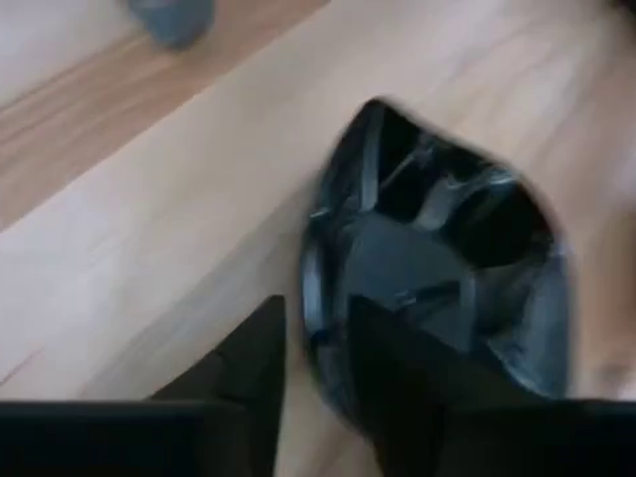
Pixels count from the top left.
Query: Which is farther out, the surface at (488, 247) or the surface at (592, 74)?
Result: The surface at (592, 74).
Query: Say the depth of the surface at (260, 318).
Result: 9 cm.
Query: Along the viewing direction, how far away is the surface at (221, 431)?
Result: 4 cm.
